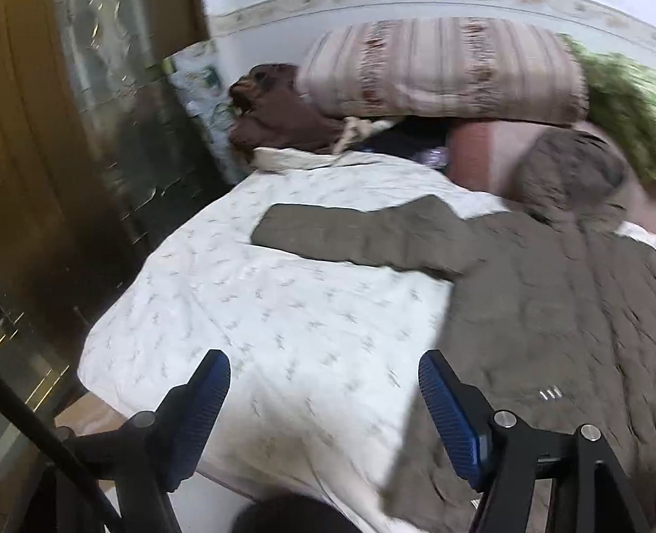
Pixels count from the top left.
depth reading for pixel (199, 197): 106.4 cm.
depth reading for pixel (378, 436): 29.2 cm.
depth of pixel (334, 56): 71.7 cm.
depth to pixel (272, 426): 31.2 cm.
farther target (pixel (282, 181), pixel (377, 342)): Pixel (282, 181).
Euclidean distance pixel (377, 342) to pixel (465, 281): 15.9 cm.
